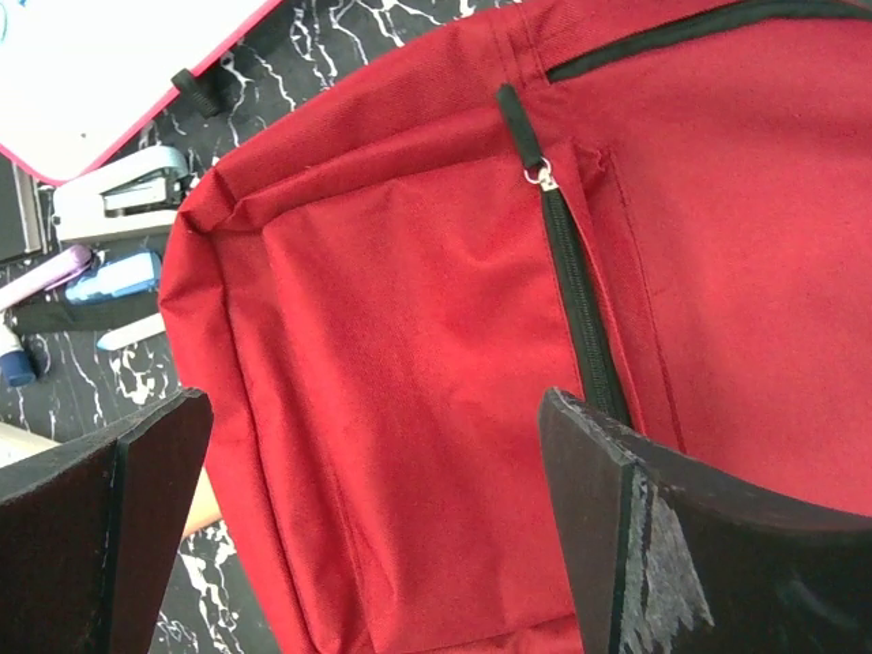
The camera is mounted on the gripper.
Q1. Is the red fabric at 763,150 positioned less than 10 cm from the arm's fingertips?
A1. no

